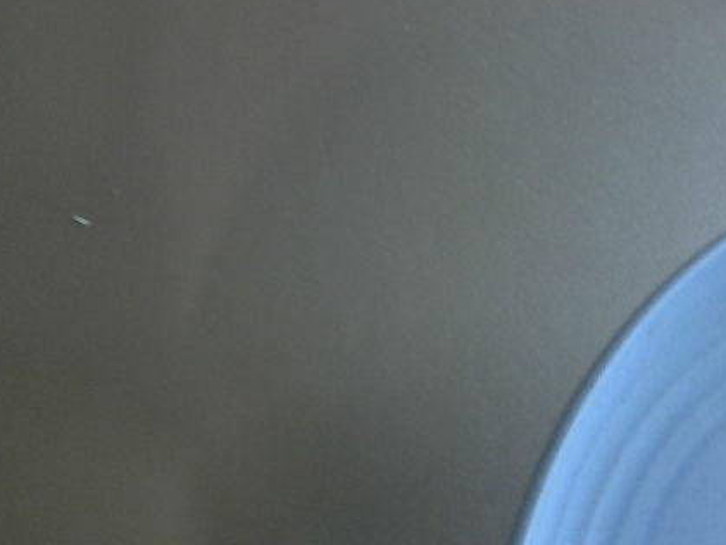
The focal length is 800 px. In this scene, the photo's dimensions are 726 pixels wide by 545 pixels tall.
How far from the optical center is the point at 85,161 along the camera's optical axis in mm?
209

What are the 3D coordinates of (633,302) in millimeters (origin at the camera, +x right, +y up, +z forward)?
(91, -10, 264)

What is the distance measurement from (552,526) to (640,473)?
27 millimetres

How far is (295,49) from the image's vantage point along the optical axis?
0.229 metres

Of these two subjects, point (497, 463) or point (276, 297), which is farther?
point (497, 463)

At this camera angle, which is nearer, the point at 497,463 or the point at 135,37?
the point at 135,37

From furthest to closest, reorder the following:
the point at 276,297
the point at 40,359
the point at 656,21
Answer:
1. the point at 656,21
2. the point at 276,297
3. the point at 40,359

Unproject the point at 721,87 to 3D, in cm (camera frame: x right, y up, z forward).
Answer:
(12.9, 6.7, 28.2)

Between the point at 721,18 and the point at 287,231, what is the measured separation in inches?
7.08

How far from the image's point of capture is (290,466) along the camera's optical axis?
22.3 centimetres

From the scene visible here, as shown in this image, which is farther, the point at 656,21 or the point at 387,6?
the point at 656,21

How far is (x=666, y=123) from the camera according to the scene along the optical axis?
272 mm

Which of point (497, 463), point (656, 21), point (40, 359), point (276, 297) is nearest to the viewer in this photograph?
point (40, 359)

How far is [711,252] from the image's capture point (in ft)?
0.519

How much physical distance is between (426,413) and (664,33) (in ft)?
0.512

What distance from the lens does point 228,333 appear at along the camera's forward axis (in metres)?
0.219

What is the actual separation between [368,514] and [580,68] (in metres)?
0.157

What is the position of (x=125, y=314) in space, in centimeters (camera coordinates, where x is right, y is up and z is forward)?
(-6.0, -1.1, 21.0)

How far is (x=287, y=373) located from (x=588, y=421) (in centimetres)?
9.4

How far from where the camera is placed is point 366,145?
23.5cm

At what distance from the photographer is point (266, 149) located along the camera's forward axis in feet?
0.738

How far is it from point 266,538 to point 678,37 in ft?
0.704

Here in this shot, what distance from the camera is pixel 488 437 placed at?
0.244 metres
